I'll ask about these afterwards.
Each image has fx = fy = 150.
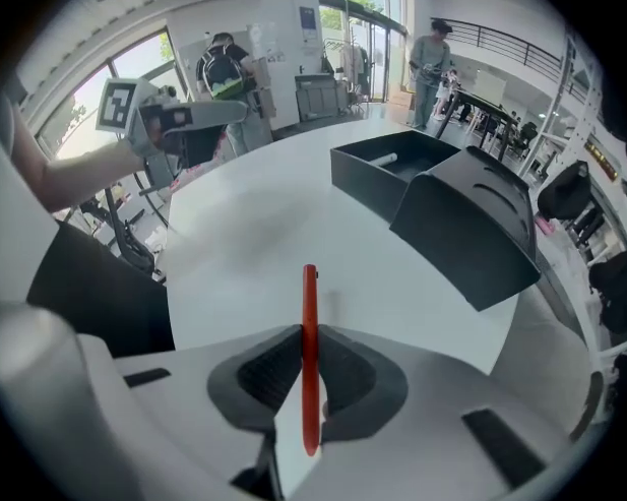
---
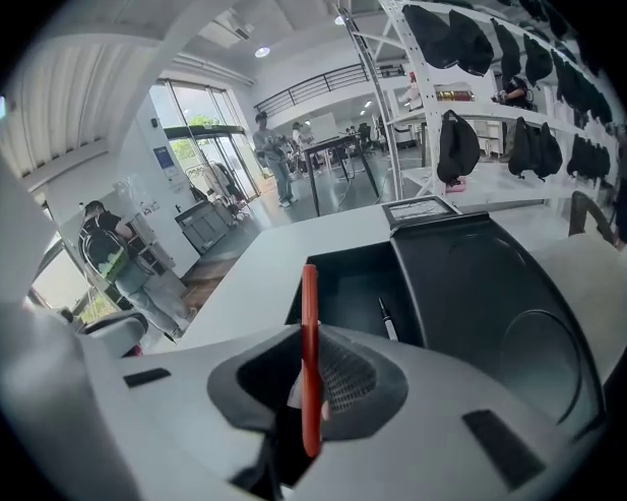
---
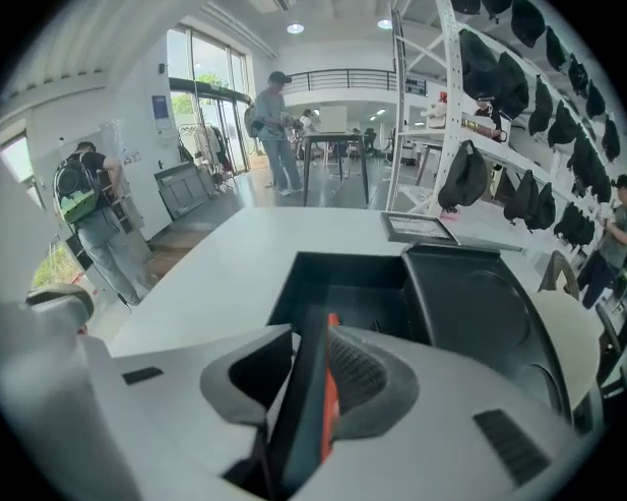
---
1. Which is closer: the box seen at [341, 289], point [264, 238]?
the box seen at [341, 289]
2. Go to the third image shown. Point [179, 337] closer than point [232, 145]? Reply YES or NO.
YES
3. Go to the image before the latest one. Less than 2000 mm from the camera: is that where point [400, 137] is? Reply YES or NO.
NO
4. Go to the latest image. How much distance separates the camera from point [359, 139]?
about 1272 mm
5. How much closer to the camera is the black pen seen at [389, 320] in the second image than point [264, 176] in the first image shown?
129 mm
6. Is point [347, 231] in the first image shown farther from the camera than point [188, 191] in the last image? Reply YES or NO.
NO
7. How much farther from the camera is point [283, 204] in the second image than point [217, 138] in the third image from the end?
2625 mm
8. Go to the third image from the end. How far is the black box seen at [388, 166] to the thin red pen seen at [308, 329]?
about 307 mm
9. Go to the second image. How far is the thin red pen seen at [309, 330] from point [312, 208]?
about 2141 mm
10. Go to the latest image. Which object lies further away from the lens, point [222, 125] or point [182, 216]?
point [222, 125]
